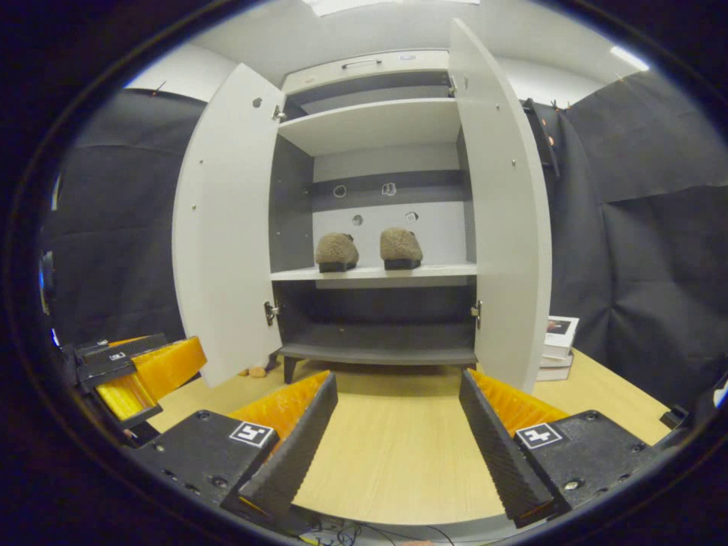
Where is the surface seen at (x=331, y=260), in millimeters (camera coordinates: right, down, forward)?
(-63, -27, 467)

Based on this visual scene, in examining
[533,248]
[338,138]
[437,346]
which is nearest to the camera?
[533,248]

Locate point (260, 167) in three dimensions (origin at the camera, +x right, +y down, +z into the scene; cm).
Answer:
(-25.2, -27.8, 48.3)

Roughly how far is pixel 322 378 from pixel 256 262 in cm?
42.5

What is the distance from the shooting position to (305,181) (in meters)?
0.724

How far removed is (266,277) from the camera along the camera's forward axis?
529mm

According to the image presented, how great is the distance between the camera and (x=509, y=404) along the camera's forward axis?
88 millimetres

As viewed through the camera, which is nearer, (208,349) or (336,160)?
(208,349)

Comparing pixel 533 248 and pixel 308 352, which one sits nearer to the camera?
pixel 533 248

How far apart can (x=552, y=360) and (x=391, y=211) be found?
2.167 feet

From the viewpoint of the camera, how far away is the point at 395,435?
1.096 ft

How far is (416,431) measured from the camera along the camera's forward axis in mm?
340

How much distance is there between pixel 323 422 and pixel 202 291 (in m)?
0.348

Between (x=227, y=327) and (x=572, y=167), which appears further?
(x=572, y=167)

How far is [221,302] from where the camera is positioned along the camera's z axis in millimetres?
388

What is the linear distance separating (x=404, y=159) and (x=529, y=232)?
2.002 ft

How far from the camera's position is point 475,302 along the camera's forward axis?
44.9 centimetres

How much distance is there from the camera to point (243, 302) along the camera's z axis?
0.447 m

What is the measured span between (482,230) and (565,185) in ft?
2.743

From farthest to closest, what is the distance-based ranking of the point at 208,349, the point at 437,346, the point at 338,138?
the point at 338,138 → the point at 437,346 → the point at 208,349

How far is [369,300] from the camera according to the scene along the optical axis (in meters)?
0.726

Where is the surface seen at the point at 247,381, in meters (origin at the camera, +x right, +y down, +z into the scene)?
(-0.327, 0.325, 0.541)

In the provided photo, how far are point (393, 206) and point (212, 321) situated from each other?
596 millimetres
